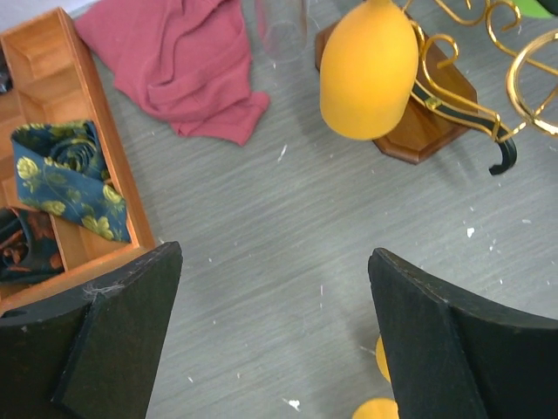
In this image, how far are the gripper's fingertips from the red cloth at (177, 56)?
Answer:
38.8 cm
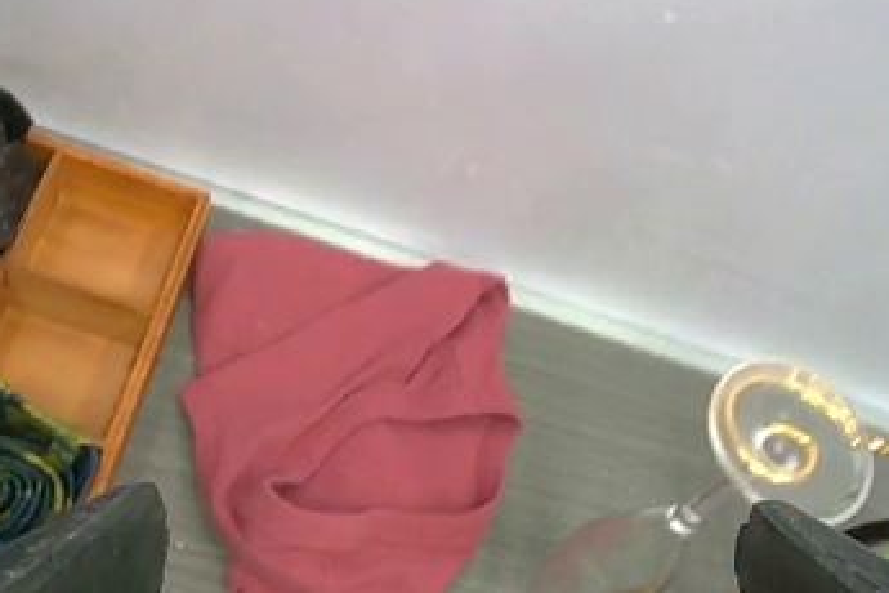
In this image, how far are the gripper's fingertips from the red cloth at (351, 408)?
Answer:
43.9 cm
